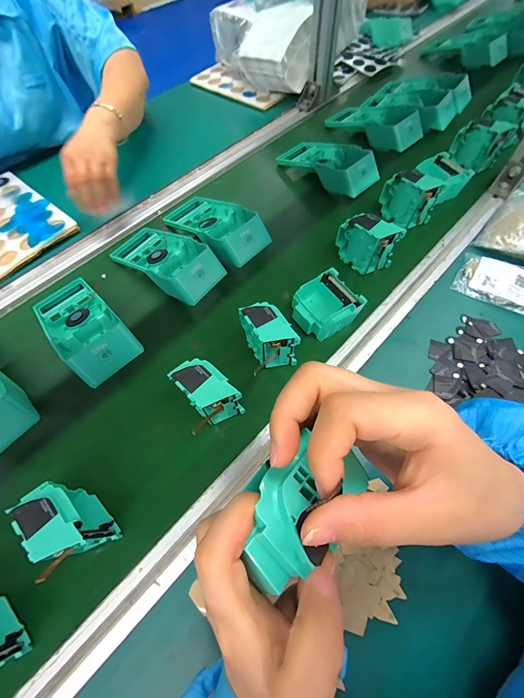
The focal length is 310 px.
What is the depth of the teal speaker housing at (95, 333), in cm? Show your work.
Opposite edges: (52, 294), (118, 372)
Actual span ≈ 13.9 cm
Span in the image = √((118 - 52)² + (372 - 294)²) = 102 px
Distance from the camera = focal length × actual span / span in the image = 310 × 13.9 / 102 = 42.2 cm
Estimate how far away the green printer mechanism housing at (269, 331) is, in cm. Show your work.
Opposite edges: (266, 302), (266, 368)
Actual span ≈ 8.3 cm
Span in the image = 368 - 302 = 66 px
Distance from the camera = focal length × actual span / span in the image = 310 × 8.3 / 66 = 39.0 cm
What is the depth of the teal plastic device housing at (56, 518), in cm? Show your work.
Opposite edges: (20, 543), (101, 503)
Actual span ≈ 8.7 cm
Span in the image = √((101 - 20)² + (543 - 503)²) = 90 px
Distance from the camera = focal length × actual span / span in the image = 310 × 8.7 / 90 = 30.0 cm
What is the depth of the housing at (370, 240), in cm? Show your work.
Opposite edges: (338, 229), (392, 256)
Actual span ≈ 8.8 cm
Span in the image = √((392 - 338)² + (256 - 229)²) = 60 px
Distance from the camera = focal length × actual span / span in the image = 310 × 8.8 / 60 = 45.5 cm
